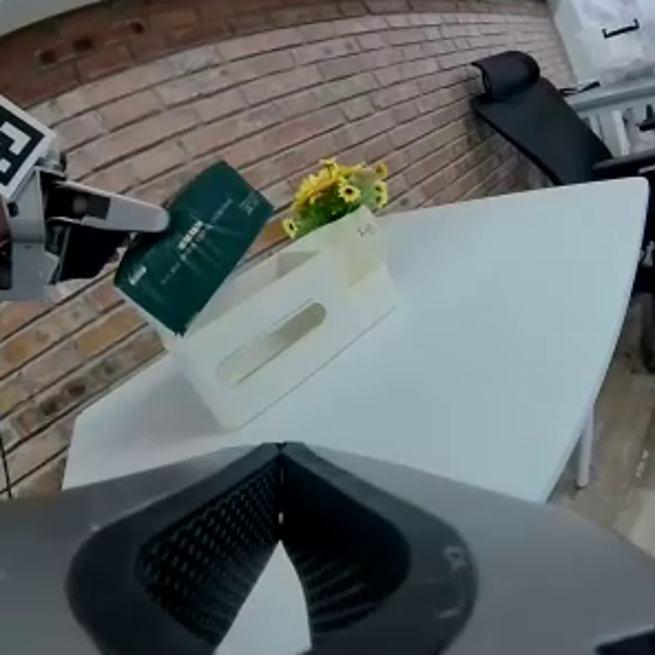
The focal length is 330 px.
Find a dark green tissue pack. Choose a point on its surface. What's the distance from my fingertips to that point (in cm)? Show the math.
Where the fingertips would meet: pixel (262, 448), depth: about 10.7 cm
Dark green tissue pack: pixel (175, 271), depth: about 29.9 cm
Ahead = object depth - fingertip depth = 29.9 - 10.7 = 19.2 cm
Right of the fingertips: about -9.1 cm
Down from the fingertips: about -7.1 cm
Straight-line distance = sqrt(ahead^2 + right^2 + down^2) = sqrt(19.2^2 + (-9.1)^2 + (-7.1)^2) = 22.4 cm
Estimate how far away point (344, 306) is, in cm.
34.2
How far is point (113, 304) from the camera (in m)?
0.579
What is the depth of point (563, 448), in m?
0.143
